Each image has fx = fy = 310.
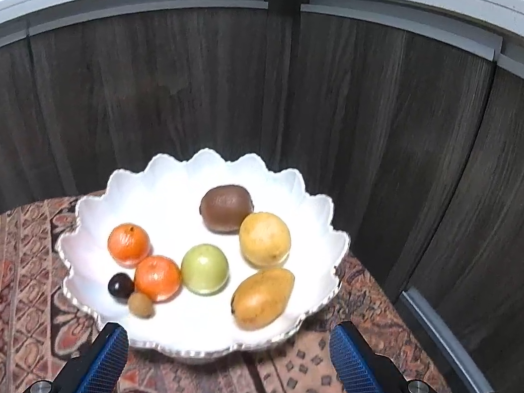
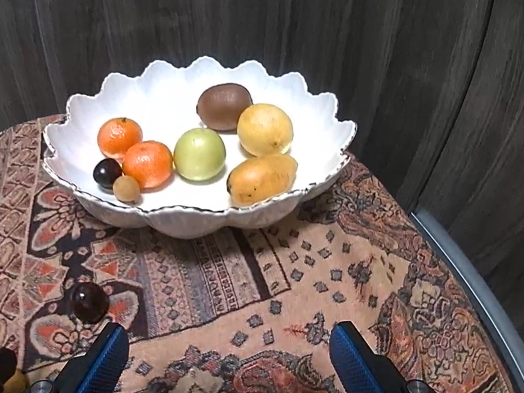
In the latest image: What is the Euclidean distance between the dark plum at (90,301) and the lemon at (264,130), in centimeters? about 20.3 cm
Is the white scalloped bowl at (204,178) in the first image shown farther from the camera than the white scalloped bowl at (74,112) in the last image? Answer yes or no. yes
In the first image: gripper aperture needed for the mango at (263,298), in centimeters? about 4.3 cm
